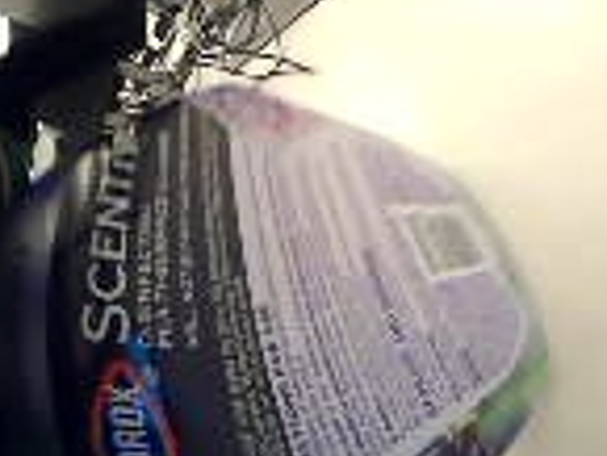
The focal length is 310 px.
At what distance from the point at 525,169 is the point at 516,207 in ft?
0.053

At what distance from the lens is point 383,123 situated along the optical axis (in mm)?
171

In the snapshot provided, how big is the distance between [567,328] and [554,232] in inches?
1.50

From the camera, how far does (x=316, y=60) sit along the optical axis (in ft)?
0.786

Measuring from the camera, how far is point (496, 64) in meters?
0.110

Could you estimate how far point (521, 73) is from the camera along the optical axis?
10.0cm

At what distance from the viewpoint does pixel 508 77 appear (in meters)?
0.105

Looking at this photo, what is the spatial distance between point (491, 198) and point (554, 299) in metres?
0.049

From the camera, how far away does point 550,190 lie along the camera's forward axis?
0.093 meters

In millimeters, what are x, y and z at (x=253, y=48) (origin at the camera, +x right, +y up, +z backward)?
(-74, 211, -358)

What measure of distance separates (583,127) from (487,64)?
0.056 meters

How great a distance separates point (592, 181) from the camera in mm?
79

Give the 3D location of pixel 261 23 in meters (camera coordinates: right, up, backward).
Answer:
(-0.067, 0.240, -0.345)

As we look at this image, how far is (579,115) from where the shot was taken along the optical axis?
8.1 cm

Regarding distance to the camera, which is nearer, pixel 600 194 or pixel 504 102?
pixel 600 194

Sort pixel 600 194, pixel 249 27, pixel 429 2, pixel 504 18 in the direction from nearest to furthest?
pixel 600 194
pixel 504 18
pixel 429 2
pixel 249 27

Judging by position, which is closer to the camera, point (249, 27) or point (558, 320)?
point (558, 320)

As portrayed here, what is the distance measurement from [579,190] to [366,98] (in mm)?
137

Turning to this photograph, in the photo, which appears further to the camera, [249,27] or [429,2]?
[249,27]

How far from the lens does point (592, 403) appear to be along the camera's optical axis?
0.079 meters

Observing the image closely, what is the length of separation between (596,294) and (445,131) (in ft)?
0.323

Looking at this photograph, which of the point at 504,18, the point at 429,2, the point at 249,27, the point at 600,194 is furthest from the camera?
the point at 249,27

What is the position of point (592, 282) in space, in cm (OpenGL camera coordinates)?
(9.7, -2.6, -8.1)
